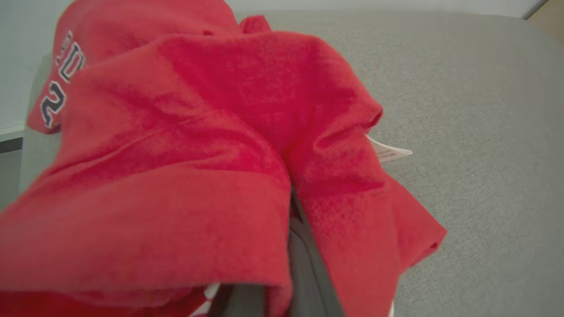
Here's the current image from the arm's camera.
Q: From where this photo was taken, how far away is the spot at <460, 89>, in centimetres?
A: 21.6 cm
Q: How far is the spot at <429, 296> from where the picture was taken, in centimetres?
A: 13.0 cm
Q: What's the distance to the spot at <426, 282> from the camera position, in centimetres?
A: 13.2 cm
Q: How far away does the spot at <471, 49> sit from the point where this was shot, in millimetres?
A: 260 mm
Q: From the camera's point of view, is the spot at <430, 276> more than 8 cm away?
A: Yep
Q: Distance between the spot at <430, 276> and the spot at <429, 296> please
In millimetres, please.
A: 12 mm
